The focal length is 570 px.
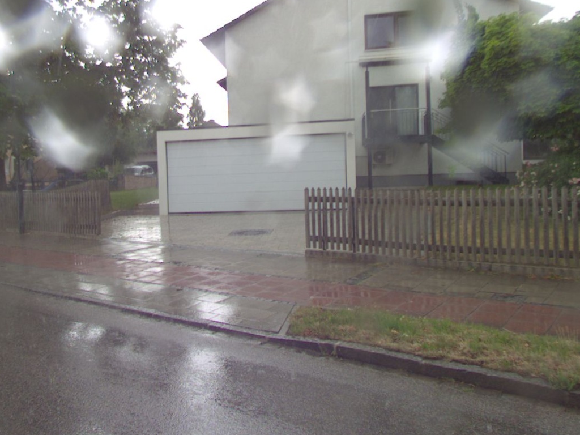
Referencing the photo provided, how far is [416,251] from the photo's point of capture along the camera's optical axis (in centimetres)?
948

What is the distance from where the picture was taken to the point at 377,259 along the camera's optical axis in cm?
899

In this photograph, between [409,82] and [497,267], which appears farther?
[409,82]

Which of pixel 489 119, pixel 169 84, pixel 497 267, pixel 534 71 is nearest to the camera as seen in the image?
pixel 497 267

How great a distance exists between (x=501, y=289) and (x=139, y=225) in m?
9.82

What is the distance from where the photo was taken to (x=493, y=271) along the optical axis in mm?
8179

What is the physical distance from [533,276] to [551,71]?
179 inches

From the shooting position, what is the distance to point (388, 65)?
68.4ft

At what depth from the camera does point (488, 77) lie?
1138cm

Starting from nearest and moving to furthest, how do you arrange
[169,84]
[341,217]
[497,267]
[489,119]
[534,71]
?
[497,267]
[341,217]
[534,71]
[489,119]
[169,84]

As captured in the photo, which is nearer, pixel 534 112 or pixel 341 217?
pixel 341 217

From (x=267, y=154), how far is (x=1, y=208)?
7.81 meters

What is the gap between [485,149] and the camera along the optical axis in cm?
1864

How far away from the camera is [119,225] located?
15.3 metres

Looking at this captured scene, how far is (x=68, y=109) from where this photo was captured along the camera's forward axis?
62.3ft

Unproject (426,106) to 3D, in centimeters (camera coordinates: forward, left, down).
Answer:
(2261, -510, -416)

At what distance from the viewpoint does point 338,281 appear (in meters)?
9.29

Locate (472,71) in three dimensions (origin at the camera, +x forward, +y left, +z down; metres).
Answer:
(11.70, -3.51, -2.80)

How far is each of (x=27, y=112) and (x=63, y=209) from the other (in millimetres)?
6776

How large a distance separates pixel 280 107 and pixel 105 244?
12700 millimetres

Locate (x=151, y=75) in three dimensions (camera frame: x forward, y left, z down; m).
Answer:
(19.68, 4.99, -4.99)

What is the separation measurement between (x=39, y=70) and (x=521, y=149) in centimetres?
1789

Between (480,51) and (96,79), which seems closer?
(480,51)
